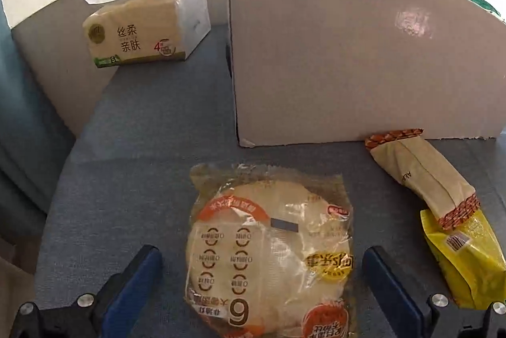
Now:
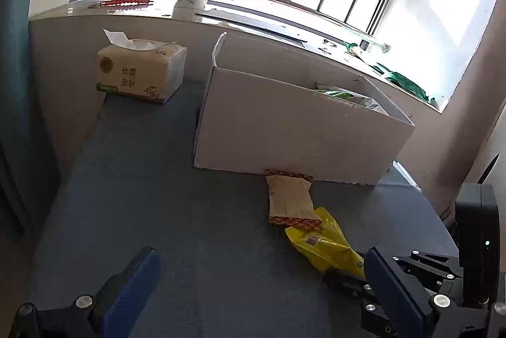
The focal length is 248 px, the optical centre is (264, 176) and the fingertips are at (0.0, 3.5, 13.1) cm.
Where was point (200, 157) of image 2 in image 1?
[246, 129]
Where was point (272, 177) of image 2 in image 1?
[385, 146]
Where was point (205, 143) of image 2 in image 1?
[248, 101]
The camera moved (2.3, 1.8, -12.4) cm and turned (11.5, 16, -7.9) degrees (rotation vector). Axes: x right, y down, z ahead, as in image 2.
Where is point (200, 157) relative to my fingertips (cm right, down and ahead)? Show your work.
In image 1: (246, 129)
Lens distortion: too large to triangulate
Depth ~ 26.7 cm
Right of the camera = (x - centre x) * depth / focal length = (200 - 264) * 26.7 / 248 = -6.9 cm
Down from the camera = (y - centre y) * depth / focal length = (157 - 176) * 26.7 / 248 = -2.0 cm
From the fingertips = (right, down, depth) - fingertips = (-6.9, -2.0, 26.7) - (0.0, 3.5, 13.1) = (-6.9, -5.5, 13.6) cm
Between the fingers? no
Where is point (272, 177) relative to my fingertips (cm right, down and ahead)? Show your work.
In image 1: (385, 146)
Lens distortion: too large to triangulate
Depth ~ 28.9 cm
Right of the camera = (x - centre x) * depth / focal length = (272 - 264) * 28.9 / 248 = 0.9 cm
Down from the camera = (y - centre y) * depth / focal length = (177 - 176) * 28.9 / 248 = 0.1 cm
From the fingertips = (right, down, depth) - fingertips = (0.9, 0.1, 28.9) - (0.0, 3.5, 13.1) = (0.9, -3.4, 15.8) cm
Between the fingers? no
